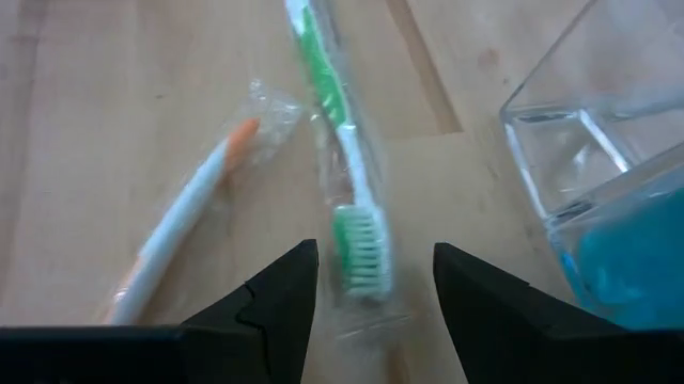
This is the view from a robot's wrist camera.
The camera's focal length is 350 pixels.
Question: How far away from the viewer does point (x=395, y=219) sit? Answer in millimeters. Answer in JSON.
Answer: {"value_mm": 127}

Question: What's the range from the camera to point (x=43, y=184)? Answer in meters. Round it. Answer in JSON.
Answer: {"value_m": 0.11}

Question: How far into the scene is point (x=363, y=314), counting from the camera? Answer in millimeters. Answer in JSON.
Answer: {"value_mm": 110}

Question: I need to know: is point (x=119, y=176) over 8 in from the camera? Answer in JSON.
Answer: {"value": false}

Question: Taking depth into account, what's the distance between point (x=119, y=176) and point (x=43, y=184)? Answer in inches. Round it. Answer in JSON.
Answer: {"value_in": 1}

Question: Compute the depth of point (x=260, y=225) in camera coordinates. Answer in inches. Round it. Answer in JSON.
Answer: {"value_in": 5}

